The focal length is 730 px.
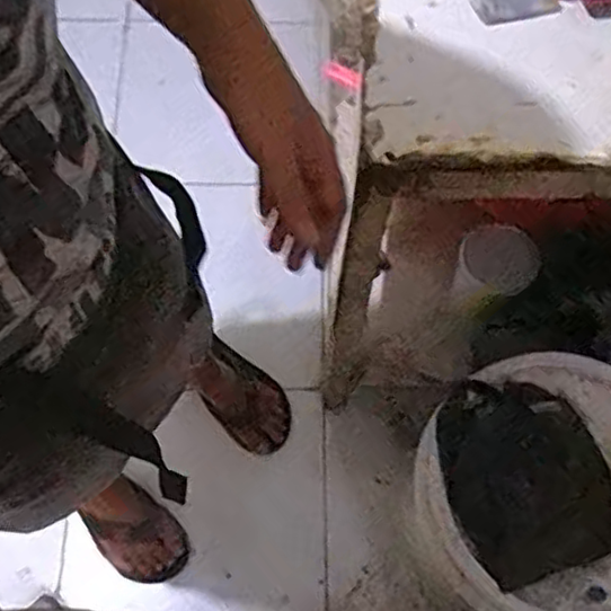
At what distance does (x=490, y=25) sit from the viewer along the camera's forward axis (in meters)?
0.63

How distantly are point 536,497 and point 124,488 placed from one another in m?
0.62

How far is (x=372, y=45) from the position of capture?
61.9cm

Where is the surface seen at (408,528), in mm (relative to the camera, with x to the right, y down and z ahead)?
(159, 342, 1123)

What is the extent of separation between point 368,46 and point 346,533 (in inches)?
30.97

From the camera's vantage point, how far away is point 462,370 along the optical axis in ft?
3.46

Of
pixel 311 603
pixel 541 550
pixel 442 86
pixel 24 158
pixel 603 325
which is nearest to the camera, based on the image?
pixel 24 158

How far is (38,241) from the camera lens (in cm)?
33.8

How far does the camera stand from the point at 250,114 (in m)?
0.42

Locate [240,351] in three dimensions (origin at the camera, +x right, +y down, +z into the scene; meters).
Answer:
(-0.113, 0.080, 1.284)

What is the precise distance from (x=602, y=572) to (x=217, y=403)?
63.9 cm

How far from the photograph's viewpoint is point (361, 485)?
1.17 metres

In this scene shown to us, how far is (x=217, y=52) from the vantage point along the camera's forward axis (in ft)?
1.36

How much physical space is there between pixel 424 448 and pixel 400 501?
0.34 m

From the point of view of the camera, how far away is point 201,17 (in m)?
0.41

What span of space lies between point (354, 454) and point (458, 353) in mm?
252

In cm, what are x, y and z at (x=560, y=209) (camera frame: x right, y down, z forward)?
(33.5, -12.7, 95.3)

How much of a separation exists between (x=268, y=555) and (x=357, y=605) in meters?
0.16

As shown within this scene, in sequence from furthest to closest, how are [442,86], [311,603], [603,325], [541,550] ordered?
[311,603] → [603,325] → [541,550] → [442,86]

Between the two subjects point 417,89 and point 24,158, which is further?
point 417,89

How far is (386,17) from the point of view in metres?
0.62

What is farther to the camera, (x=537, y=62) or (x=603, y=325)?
(x=603, y=325)
